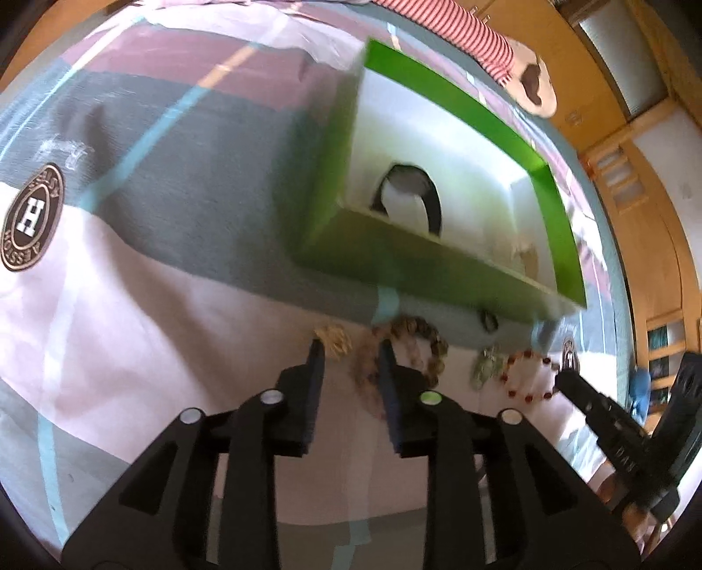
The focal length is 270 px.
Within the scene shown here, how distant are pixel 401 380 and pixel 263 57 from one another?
0.320m

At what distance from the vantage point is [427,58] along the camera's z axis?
391 mm

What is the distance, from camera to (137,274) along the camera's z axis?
0.375ft

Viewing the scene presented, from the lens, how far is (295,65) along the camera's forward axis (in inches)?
8.66

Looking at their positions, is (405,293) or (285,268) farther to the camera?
(405,293)

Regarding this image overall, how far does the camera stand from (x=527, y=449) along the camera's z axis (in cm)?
5.1

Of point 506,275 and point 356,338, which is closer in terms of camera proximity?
point 506,275

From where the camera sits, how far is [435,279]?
0.520ft

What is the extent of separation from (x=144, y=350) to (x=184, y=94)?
0.671 feet

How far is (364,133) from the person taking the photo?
0.732 ft

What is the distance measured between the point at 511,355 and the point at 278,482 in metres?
0.230

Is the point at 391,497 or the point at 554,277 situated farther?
the point at 554,277

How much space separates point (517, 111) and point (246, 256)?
0.763m

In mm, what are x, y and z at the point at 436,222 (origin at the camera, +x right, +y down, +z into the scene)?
(66, -44, 199)

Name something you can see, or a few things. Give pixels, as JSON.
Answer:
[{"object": "brown bead bracelet", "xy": [420, 342]}]

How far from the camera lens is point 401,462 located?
0.150 metres

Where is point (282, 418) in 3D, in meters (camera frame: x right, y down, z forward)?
(-0.020, 0.042, 0.071)

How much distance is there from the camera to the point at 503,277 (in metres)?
0.143
